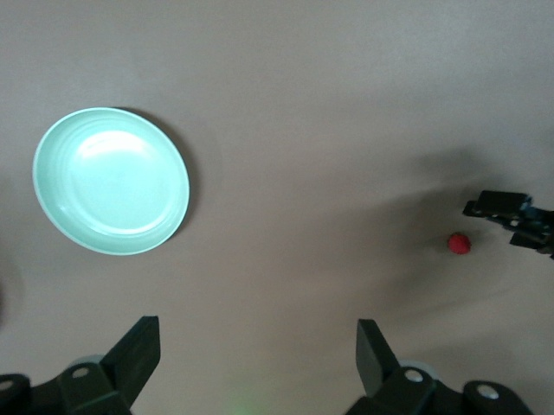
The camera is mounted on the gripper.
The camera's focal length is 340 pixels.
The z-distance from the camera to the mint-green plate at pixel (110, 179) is 458 millimetres.
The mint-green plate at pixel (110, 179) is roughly 197 millimetres across.
